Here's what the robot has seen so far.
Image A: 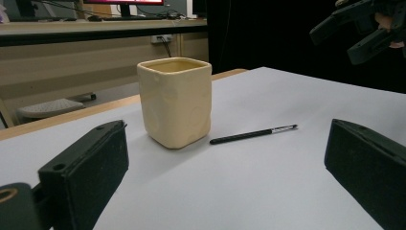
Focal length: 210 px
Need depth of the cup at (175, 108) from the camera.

Looks like 255 millimetres.

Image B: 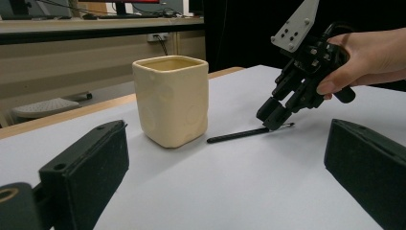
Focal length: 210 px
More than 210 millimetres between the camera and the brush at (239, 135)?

Yes.

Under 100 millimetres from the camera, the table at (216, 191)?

No.

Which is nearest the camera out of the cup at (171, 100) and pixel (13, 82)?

The cup at (171, 100) is closest.

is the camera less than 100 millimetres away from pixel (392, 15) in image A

No.

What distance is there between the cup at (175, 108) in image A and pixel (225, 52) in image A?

Around 1409 millimetres.

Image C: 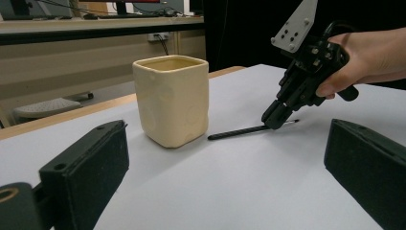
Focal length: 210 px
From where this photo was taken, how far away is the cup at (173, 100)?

I'd estimate 248 millimetres.

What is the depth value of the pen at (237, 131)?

The depth is 317 millimetres.

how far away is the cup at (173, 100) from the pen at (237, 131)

118 millimetres

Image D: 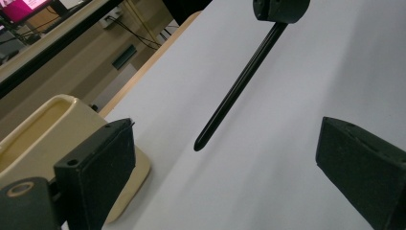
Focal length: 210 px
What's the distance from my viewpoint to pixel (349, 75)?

Roughly 193 millimetres.

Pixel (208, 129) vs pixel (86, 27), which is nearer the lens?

Pixel (208, 129) is closest.

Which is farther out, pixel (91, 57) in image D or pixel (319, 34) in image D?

Pixel (91, 57) in image D, I'd say.

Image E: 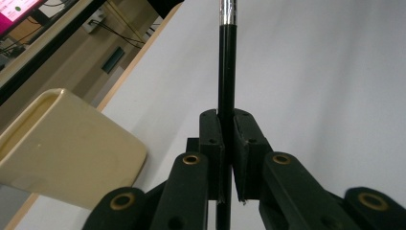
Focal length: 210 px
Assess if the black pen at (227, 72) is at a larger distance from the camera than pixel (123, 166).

No.

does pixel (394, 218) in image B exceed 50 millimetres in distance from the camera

Yes.

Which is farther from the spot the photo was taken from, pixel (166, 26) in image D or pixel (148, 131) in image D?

Pixel (166, 26) in image D, I'd say.

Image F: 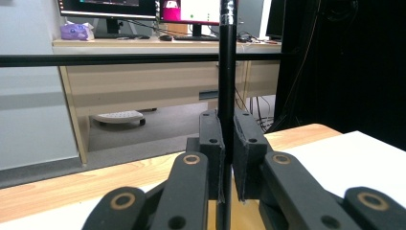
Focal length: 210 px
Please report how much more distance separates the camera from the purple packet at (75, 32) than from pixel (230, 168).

Depth difference is 1004 millimetres.

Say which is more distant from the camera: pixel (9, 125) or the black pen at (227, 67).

Farther: pixel (9, 125)

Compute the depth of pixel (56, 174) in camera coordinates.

Roughly 1207 millimetres from the viewpoint.

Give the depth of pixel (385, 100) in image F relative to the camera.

1020 millimetres from the camera.

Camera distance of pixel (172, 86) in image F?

1402 millimetres.

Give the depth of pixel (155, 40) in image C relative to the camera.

Depth: 1554 millimetres.

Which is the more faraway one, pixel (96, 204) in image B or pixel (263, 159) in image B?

That would be pixel (263, 159) in image B.

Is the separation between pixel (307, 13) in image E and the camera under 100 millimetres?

No.

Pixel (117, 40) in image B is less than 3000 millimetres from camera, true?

Yes.

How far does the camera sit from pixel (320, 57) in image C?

I'd say 257 millimetres.

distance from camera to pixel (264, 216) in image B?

Somewhere near 191 millimetres.

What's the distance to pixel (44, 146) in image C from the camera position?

293 millimetres, roughly.

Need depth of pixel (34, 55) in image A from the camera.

Its depth is about 1115 millimetres.

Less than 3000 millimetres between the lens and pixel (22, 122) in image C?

Yes.

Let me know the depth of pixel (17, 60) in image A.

Roughly 1080 millimetres.

